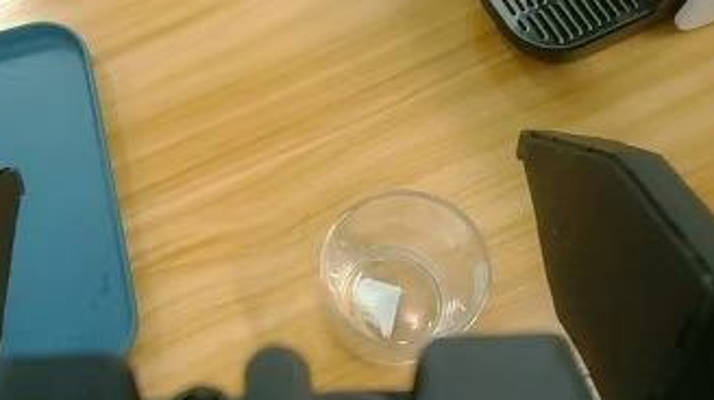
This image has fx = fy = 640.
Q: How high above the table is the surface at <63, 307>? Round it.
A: approximately 0.00m
